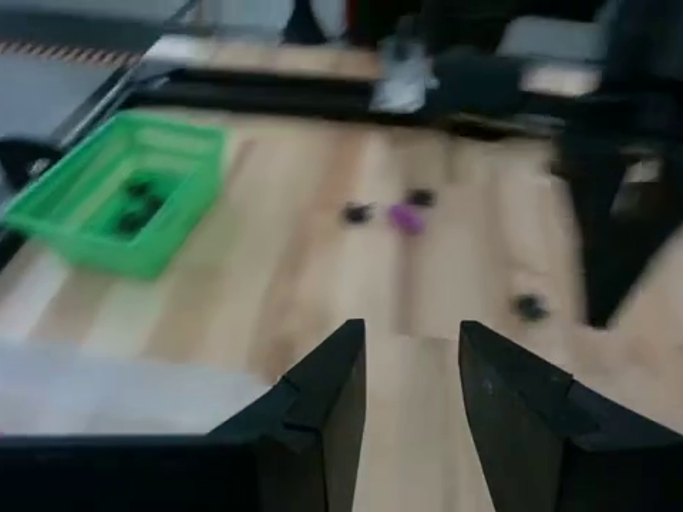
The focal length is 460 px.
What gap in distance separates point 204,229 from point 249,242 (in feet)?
0.147

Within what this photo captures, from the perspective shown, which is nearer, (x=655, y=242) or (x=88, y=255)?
(x=655, y=242)

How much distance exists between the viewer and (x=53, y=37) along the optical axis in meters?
2.585

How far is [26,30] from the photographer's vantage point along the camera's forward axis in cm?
263.2

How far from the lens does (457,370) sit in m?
0.321

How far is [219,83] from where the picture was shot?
565mm

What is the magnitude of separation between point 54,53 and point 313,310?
277.4 centimetres

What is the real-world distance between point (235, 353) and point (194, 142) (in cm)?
20.8

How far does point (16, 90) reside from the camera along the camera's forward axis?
7.268 feet

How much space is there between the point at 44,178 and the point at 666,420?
489mm

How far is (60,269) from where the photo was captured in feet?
1.267

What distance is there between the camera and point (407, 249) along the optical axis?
400 mm

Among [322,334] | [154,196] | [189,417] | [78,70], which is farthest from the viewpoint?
[78,70]

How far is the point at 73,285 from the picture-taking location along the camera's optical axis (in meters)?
0.375

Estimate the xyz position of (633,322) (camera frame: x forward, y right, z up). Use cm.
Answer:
(34.7, 23.1, -5.2)

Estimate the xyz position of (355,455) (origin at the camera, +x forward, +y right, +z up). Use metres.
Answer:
(0.084, 0.003, -0.037)

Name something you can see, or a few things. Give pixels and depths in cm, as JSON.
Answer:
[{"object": "green bin", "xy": [120, 192], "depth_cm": 44.3}]

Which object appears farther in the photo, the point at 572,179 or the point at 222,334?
the point at 222,334
